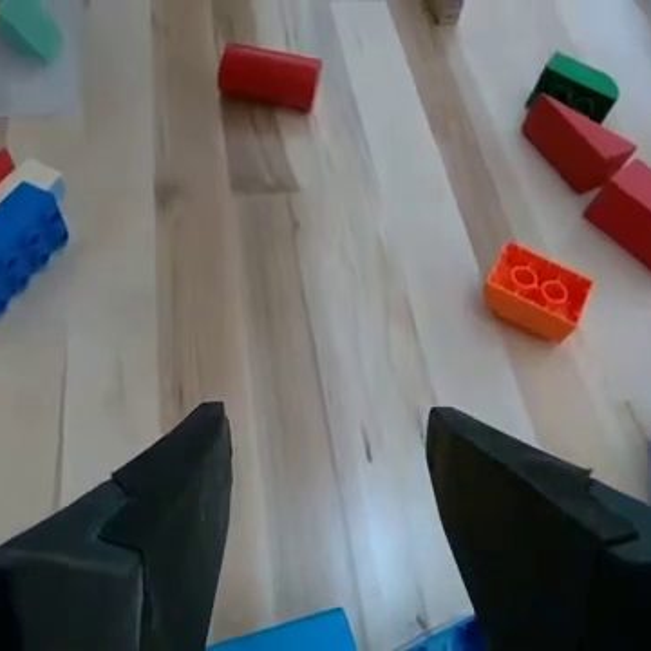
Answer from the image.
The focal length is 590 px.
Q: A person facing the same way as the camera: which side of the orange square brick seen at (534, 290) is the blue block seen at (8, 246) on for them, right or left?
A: left
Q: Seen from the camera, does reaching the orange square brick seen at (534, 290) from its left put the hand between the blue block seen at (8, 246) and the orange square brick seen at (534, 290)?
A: yes
